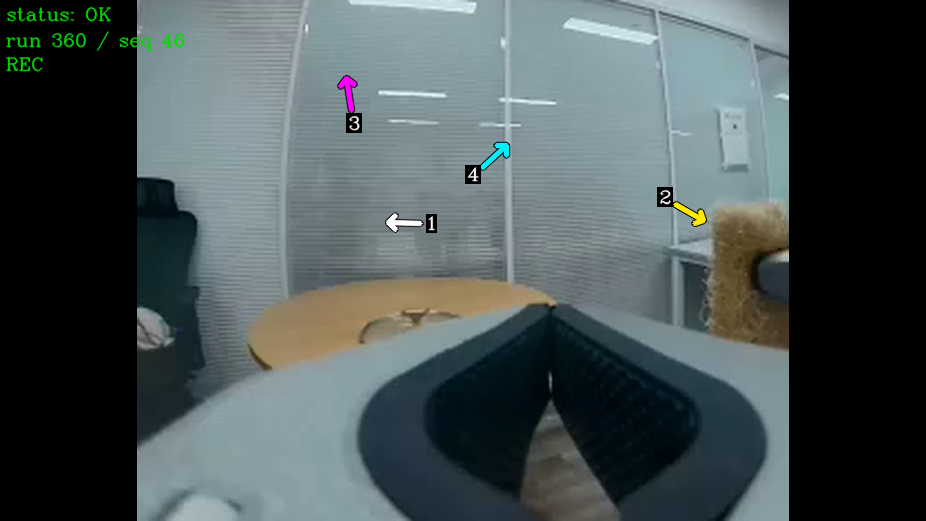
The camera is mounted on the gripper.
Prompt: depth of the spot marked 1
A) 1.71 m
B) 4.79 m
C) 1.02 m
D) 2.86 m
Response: A)

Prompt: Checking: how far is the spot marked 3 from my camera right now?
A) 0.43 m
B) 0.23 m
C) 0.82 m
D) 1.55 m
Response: D)

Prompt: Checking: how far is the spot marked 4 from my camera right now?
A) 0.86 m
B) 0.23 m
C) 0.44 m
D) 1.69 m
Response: D)

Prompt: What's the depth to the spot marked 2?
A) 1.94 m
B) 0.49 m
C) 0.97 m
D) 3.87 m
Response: A)

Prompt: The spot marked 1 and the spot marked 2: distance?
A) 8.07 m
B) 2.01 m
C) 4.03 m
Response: B)

